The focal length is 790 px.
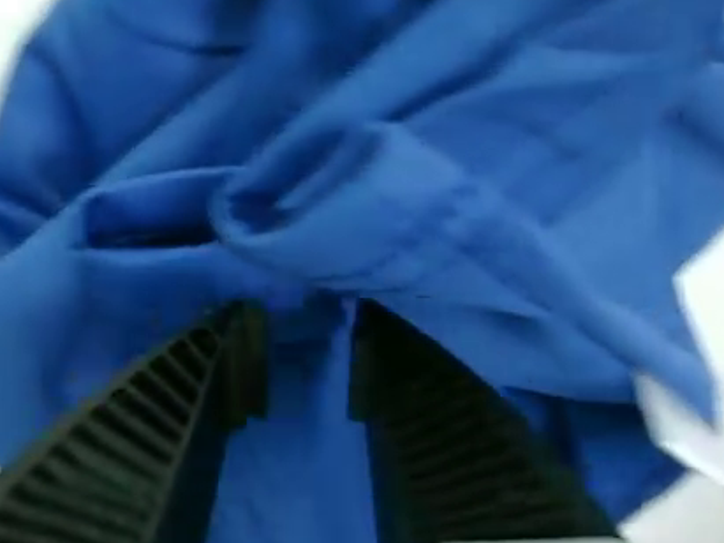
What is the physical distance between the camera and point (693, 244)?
0.150 metres

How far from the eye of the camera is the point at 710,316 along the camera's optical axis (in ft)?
0.595

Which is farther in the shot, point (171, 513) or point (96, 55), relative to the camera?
point (96, 55)

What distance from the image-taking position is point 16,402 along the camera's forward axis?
0.134m

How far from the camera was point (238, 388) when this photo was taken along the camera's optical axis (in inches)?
4.75

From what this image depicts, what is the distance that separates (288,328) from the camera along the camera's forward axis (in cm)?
13.6

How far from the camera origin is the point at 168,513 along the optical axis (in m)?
0.090

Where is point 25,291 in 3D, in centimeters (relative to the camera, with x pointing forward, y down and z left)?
(12.7, 0.3, 5.5)

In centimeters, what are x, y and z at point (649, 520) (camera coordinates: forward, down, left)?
(21.1, 6.2, -7.1)

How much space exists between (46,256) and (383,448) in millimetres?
64

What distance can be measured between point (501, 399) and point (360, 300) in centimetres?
3.1

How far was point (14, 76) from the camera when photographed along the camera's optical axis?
0.136m

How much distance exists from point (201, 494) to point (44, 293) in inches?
1.77

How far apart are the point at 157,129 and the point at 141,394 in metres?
0.048

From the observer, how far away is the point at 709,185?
0.145 meters

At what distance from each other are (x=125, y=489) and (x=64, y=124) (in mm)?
74

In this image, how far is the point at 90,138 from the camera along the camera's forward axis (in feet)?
0.452

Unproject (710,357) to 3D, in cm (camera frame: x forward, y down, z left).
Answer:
(18.7, 1.9, -7.8)
